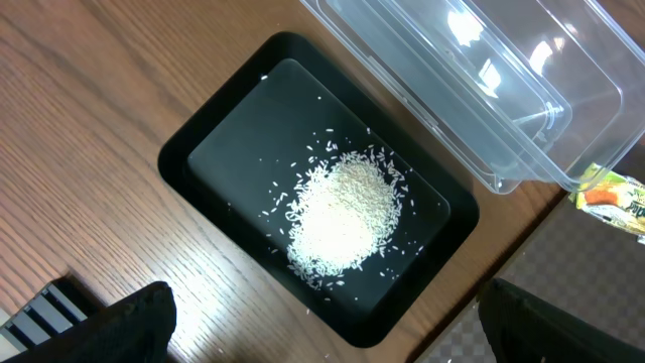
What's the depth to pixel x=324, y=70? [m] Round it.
It's about 0.35 m away.
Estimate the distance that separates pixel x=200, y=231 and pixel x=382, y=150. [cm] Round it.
21 cm
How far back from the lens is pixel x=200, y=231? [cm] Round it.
Approximately 33 cm.
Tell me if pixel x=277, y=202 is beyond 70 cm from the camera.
No.
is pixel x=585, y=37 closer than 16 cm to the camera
No.
